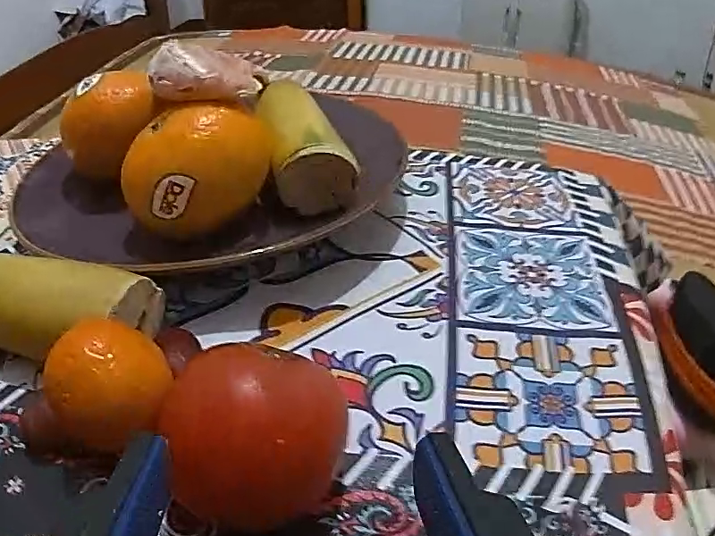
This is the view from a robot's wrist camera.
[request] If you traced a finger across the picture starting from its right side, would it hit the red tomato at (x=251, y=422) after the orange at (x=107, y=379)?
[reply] no
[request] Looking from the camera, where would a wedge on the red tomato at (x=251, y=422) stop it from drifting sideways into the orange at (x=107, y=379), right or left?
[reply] left
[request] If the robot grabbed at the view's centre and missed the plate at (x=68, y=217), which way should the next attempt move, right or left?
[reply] left
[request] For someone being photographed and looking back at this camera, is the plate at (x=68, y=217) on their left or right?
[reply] right
